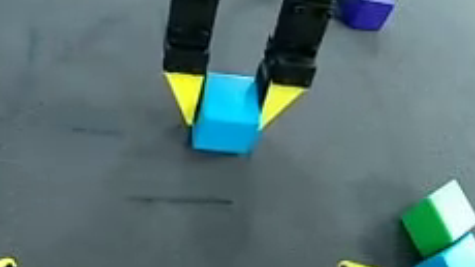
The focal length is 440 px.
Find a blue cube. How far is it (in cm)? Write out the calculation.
Position in the image: (226, 129)
Edges: (223, 153), (231, 74)
Size in pixels = √((231 - 223)² + (153 - 74)²) = 79 px
True size ≈ 4.2 cm
Distance = focal length × true size / size in pixels = 440 × 4.2 / 79 = 23.4 cm
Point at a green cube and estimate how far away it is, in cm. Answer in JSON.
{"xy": [440, 218], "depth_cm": 20.1}
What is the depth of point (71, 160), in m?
0.223
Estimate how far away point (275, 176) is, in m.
0.235
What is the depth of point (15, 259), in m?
0.189
